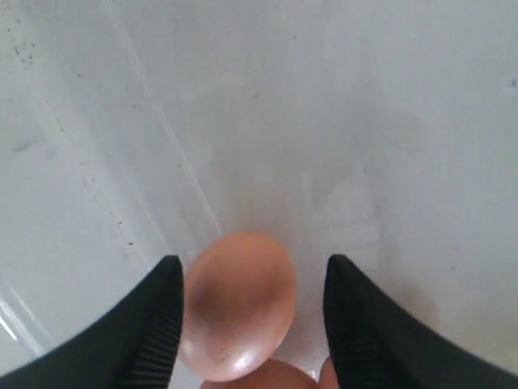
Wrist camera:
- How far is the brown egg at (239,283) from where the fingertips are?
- 0.7 cm
